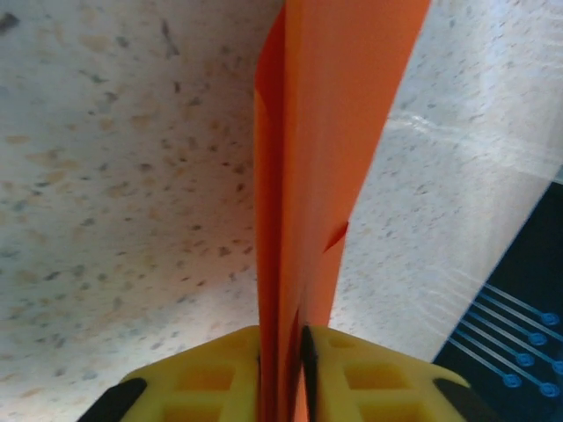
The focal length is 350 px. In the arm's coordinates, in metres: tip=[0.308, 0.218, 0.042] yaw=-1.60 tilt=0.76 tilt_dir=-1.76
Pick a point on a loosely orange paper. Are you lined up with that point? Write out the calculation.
Loosely orange paper: at (335, 56)
Where the gripper would land if lowered vertically: (222, 284)
Error right in the image: about 0.045 m
Error up in the image: about 0.063 m
Image right, in the arm's axes = (cos(yaw), sin(yaw)) = (cos(-1.60), sin(-1.60)) = (-0.029, -1.000)
Image up, in the arm's axes = (-sin(yaw), cos(yaw)) = (1.000, -0.029)
Move = error right * image right + error up * image up = 0.045 * (-0.029, -1.000) + 0.063 * (1.000, -0.029) = (0.062, -0.047) m
Target = tip + move = (0.308, 0.218) + (0.062, -0.047) = (0.370, 0.171) m
Distance to move = sqrt(0.062^2 + (-0.047)^2) = 0.078 m
Lined up (within 0.02 m)? 0.078 >= 0.02, so no
